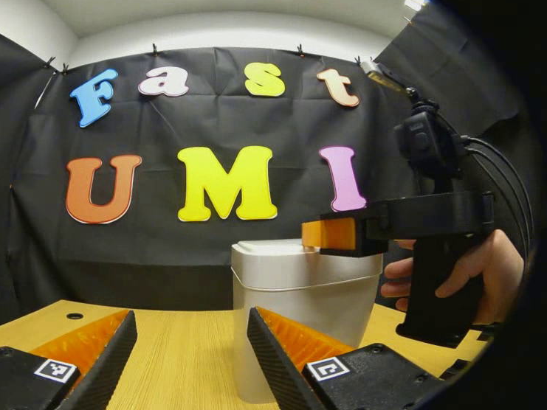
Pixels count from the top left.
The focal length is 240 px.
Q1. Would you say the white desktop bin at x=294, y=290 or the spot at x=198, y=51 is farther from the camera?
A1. The spot at x=198, y=51, it's more distant.

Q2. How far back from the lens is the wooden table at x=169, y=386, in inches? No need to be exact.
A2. Looks like 10 in.

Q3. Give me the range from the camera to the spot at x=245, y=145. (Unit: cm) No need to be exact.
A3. The camera is 85 cm from the spot at x=245, y=145.

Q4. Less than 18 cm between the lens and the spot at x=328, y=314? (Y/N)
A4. N

